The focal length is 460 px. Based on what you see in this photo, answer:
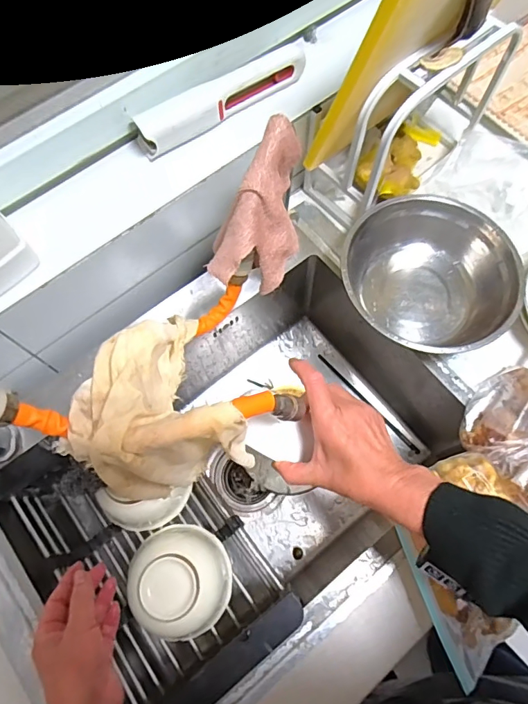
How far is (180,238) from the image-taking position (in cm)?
86.6

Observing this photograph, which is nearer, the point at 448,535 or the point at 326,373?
the point at 448,535

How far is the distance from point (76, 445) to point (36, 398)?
352mm

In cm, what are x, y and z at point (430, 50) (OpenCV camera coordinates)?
(18.6, -33.6, 50.8)

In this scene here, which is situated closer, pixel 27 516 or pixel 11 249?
pixel 11 249

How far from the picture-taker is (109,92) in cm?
52.8

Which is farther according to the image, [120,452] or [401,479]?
[401,479]

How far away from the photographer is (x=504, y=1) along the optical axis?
85.3 cm

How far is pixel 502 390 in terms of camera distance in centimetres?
56.4

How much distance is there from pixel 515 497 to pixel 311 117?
20.84 inches

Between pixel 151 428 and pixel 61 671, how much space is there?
0.722ft

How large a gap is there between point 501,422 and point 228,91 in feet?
1.697

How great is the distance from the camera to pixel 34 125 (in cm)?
51.2

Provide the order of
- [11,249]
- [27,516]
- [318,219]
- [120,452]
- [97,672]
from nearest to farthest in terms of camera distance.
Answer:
[120,452], [97,672], [11,249], [27,516], [318,219]

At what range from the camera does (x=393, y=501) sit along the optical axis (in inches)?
14.88

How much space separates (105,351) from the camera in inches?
15.53

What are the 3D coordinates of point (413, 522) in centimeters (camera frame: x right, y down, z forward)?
(12.0, 13.7, 36.8)

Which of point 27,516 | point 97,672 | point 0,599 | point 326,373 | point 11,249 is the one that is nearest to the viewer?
point 97,672

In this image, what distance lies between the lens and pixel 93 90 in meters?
0.533

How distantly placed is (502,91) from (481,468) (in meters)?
0.649

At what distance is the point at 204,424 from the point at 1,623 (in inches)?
16.12

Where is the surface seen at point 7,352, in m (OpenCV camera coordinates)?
(-0.306, 0.000, 0.544)

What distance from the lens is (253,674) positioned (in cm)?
49.4
